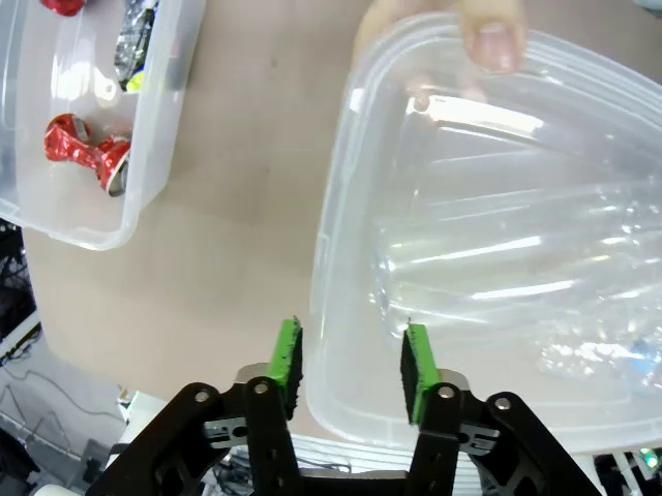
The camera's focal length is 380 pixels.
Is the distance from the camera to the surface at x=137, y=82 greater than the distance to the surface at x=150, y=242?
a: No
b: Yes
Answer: a
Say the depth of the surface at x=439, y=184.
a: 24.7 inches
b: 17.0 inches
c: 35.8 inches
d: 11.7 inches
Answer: d
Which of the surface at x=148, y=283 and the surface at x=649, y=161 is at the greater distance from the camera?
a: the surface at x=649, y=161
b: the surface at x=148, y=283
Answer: b
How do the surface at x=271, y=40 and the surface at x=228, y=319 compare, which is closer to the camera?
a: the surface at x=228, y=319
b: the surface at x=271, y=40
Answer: b
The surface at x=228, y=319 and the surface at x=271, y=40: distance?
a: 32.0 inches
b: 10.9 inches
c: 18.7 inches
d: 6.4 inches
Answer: b
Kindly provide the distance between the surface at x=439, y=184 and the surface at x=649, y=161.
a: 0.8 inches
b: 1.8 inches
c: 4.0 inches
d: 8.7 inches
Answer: d
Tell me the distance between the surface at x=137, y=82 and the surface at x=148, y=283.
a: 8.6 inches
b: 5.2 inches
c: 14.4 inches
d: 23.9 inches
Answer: a
